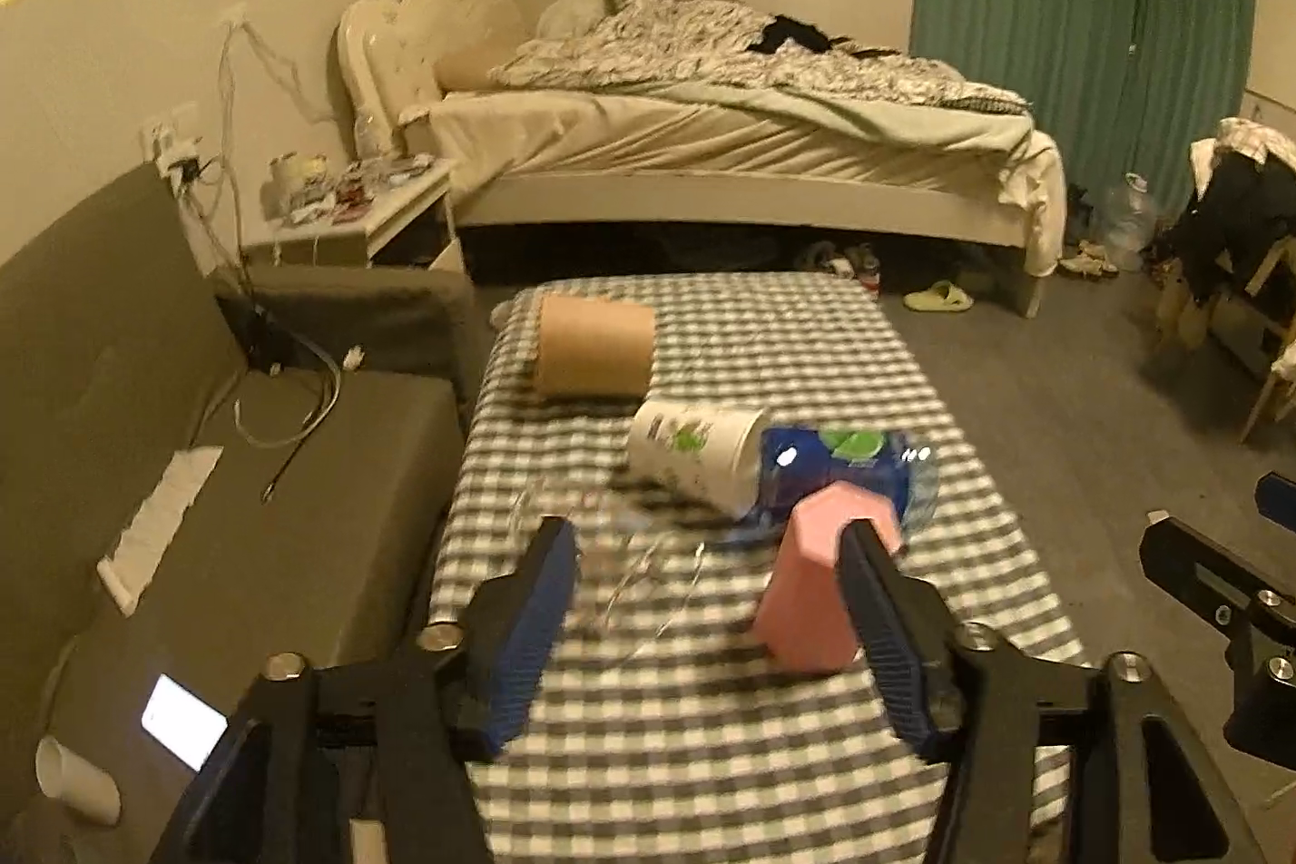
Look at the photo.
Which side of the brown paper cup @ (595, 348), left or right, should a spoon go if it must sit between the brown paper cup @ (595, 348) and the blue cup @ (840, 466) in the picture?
Right.

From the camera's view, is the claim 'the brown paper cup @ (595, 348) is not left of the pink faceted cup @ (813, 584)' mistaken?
Yes.

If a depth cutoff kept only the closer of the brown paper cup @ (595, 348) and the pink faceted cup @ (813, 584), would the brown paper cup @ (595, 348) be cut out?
Yes.

